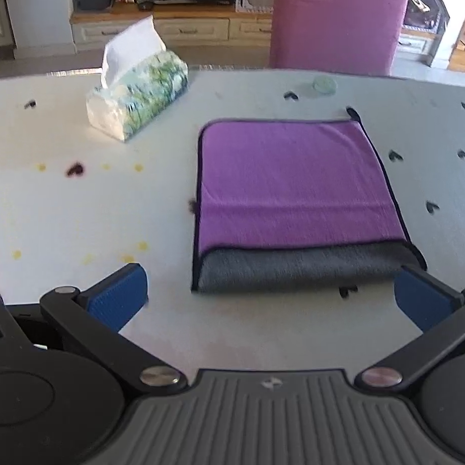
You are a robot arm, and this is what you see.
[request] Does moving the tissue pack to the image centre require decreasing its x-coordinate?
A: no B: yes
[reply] A
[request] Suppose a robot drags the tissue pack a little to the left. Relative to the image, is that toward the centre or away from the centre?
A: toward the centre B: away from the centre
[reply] B
